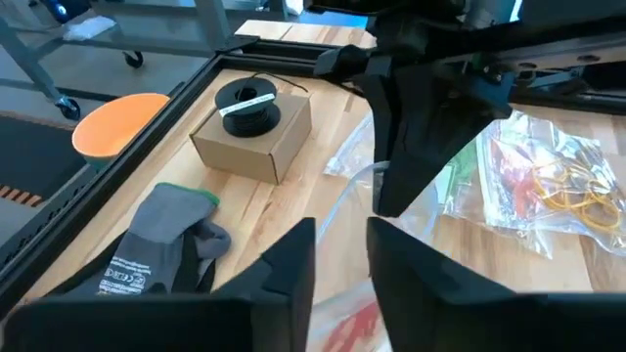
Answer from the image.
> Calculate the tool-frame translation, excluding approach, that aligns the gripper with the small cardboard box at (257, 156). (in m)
0.073 meters to the left, then 0.039 meters down
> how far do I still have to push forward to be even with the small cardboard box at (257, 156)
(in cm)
23.1 centimeters
